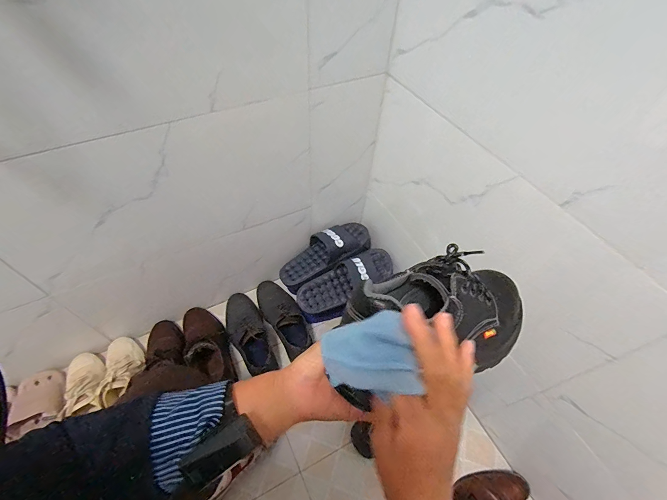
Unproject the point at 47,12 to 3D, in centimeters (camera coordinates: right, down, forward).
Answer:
(-36.4, -30.3, 40.5)

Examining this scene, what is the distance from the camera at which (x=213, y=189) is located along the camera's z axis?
2.201ft

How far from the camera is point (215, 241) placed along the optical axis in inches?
30.63

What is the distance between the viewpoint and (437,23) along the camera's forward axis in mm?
589

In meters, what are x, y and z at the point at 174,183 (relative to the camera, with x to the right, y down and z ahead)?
(-0.308, -0.128, 0.616)

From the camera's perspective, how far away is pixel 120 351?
2.725 feet

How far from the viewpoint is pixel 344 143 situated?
0.738 meters

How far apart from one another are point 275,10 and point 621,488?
1035 mm

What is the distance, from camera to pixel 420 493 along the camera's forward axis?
243 mm

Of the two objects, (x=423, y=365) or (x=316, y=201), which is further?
(x=316, y=201)

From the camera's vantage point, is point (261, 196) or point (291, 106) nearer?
point (291, 106)

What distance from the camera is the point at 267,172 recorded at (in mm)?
698

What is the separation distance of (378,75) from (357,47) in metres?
0.081

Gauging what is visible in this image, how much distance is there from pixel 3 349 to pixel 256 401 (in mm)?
768

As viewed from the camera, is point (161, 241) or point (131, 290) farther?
point (131, 290)

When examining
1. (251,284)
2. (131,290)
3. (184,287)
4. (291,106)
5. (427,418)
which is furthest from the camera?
(251,284)

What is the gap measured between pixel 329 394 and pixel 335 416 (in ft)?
0.071

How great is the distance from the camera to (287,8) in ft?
1.609

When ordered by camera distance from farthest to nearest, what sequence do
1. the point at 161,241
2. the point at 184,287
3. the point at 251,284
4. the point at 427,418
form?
the point at 251,284 > the point at 184,287 > the point at 161,241 > the point at 427,418

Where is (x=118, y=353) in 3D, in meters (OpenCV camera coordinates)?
(-0.566, 0.271, 0.828)

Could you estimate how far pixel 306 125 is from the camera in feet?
2.145

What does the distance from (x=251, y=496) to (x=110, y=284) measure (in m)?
0.573

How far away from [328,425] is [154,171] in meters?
0.678
